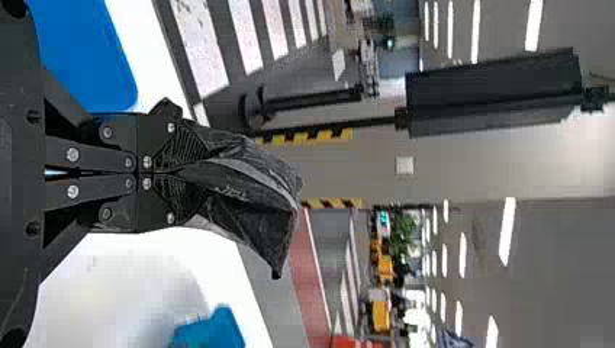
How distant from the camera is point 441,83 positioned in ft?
4.80

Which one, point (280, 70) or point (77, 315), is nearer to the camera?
point (77, 315)

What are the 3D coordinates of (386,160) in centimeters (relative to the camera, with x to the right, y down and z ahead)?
(60.0, -9.6, 239.9)

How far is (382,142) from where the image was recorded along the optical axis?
2344mm

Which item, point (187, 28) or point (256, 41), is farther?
point (256, 41)

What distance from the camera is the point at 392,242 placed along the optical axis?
834.7 cm

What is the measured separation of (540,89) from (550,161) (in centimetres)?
106.6

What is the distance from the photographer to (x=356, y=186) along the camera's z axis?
2.55 meters

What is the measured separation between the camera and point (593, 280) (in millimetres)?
2572

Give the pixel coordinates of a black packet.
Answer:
(247, 189)

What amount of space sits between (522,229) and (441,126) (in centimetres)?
304.4

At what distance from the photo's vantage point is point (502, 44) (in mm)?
4260

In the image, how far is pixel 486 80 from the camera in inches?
55.68

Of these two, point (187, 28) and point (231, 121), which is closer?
point (187, 28)

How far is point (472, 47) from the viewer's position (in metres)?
5.56

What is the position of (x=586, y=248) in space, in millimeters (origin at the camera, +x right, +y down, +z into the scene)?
(2380, 650, 2656)

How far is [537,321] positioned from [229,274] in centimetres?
408.1

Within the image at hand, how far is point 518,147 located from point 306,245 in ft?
8.12
